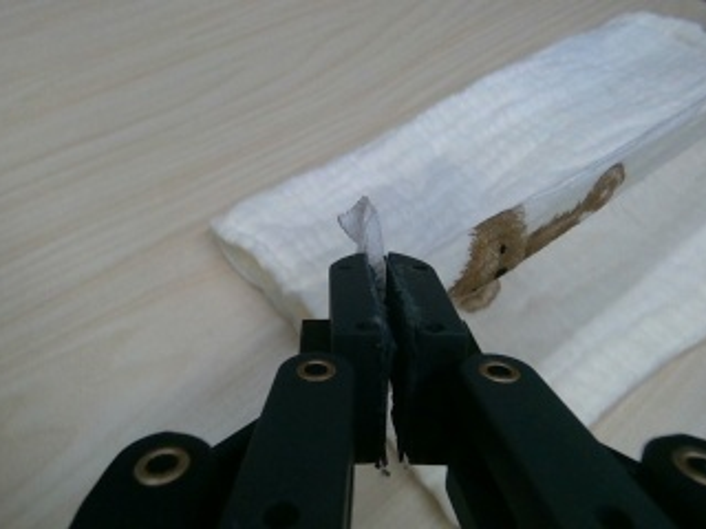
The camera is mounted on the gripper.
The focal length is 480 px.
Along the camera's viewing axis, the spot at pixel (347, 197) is 216 millimeters out.
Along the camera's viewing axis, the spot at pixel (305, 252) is 197 millimeters out.
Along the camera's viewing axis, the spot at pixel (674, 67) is 292 millimeters out.
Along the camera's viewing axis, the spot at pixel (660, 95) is 273 millimeters out.
